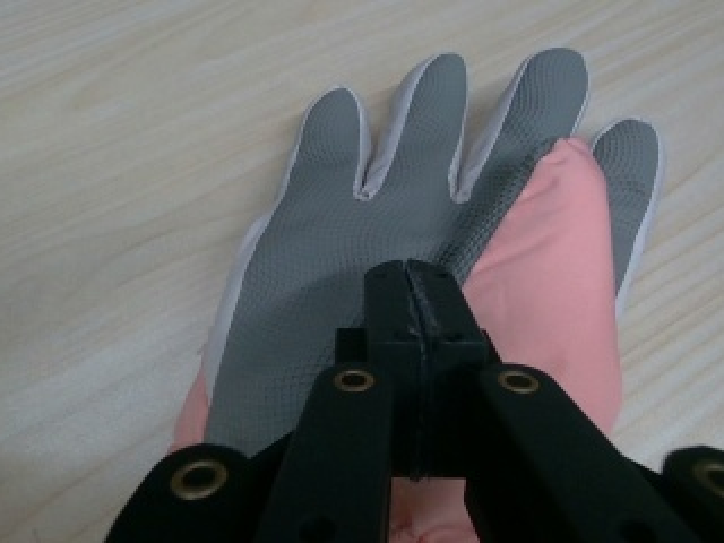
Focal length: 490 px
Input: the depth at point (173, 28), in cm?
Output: 19.6 cm
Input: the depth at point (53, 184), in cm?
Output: 16.8 cm
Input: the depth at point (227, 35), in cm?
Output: 19.6 cm
